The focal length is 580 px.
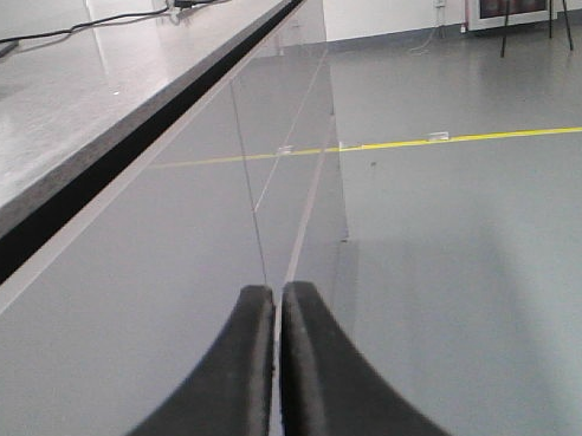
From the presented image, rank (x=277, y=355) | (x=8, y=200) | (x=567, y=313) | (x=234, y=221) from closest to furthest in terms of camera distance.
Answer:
(x=277, y=355)
(x=8, y=200)
(x=234, y=221)
(x=567, y=313)

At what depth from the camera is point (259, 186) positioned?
2.831ft

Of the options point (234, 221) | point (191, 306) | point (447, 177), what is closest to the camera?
point (191, 306)

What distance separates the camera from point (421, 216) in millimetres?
2049

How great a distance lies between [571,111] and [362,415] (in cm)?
306.7

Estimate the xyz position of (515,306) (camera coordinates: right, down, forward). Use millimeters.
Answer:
(575, 226, 1545)

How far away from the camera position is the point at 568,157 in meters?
2.33

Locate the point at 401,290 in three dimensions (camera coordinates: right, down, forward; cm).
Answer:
(31.0, 20.2, 167.3)

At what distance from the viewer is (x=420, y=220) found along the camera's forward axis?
2.03 meters

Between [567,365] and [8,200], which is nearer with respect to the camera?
[8,200]

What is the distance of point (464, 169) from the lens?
235.6cm

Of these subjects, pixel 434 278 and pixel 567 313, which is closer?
pixel 567 313

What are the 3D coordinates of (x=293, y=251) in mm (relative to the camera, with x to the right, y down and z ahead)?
(4, 56, 997)

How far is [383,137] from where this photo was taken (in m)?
2.83

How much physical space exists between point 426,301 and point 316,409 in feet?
5.21

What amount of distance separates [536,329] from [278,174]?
34.33 inches

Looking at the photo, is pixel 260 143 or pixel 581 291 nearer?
pixel 260 143

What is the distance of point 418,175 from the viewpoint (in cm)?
237.1

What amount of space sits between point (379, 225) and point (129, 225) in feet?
5.31

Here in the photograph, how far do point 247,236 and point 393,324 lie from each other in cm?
84.5

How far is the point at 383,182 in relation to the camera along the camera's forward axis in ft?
7.74

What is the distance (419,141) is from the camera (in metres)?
2.73
